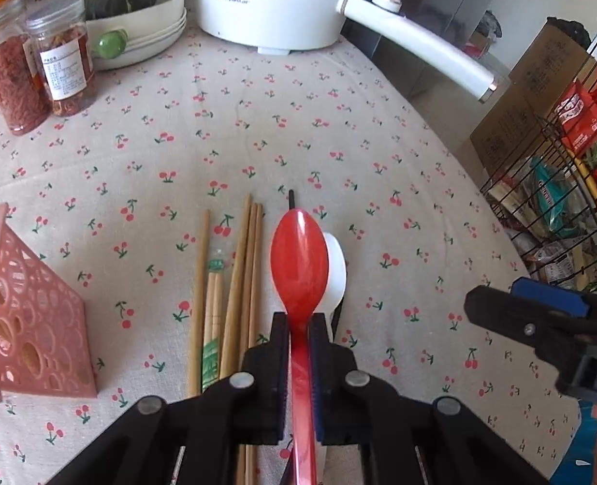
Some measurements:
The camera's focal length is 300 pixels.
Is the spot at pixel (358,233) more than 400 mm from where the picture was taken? No
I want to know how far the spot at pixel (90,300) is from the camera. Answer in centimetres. ~15.7 cm
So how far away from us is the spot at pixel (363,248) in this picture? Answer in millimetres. ~222 mm
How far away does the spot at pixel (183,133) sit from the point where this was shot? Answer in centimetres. ~23.7 cm
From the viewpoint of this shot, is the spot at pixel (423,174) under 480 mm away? Yes
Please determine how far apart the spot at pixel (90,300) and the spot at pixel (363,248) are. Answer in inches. ~7.8 in
